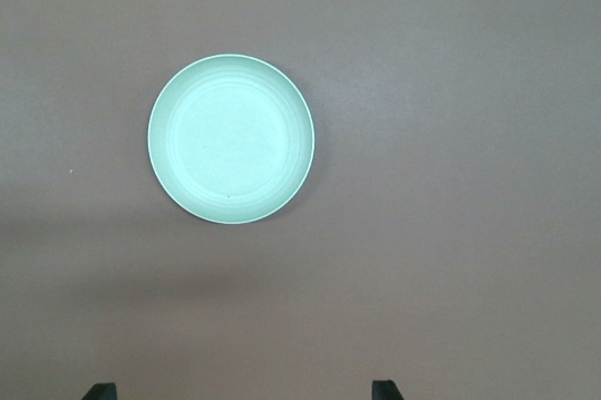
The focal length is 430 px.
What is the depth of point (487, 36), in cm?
57.5
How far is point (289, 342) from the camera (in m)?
0.659
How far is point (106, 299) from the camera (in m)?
0.646
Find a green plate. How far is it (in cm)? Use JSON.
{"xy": [232, 139], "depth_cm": 59.9}
